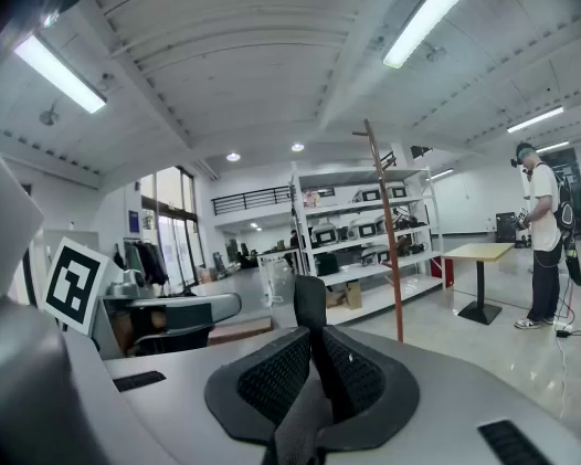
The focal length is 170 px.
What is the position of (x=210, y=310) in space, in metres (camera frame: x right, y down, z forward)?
(-0.074, 0.068, 0.136)

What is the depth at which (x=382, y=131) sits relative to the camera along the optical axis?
7.723 ft

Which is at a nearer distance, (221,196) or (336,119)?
(336,119)

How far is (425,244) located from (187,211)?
23.685ft

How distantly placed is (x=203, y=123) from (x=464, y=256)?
3.298 meters

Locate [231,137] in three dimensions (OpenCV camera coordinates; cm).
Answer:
(-85.4, -133.7, 219.4)

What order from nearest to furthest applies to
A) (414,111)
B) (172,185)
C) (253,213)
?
(414,111)
(172,185)
(253,213)

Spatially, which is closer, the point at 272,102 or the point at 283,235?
the point at 272,102

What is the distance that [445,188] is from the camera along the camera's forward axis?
4.084 meters

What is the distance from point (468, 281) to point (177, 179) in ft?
27.319

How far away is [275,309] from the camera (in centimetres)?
228.3

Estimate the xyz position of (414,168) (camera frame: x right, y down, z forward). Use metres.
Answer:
(1.691, -0.942, 1.881)

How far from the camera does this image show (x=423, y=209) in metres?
2.145

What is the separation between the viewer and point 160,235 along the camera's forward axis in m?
4.212

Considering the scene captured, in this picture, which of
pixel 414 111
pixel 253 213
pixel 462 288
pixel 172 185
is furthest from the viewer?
pixel 253 213

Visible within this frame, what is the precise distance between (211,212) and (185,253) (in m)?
2.176

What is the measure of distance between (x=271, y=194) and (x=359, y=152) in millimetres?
3951

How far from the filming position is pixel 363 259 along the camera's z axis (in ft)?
6.741

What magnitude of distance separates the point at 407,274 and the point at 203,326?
3184mm

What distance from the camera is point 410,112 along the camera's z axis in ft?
6.515

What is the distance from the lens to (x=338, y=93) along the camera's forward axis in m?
1.510

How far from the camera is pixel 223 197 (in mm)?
7008

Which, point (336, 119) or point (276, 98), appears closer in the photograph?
point (276, 98)
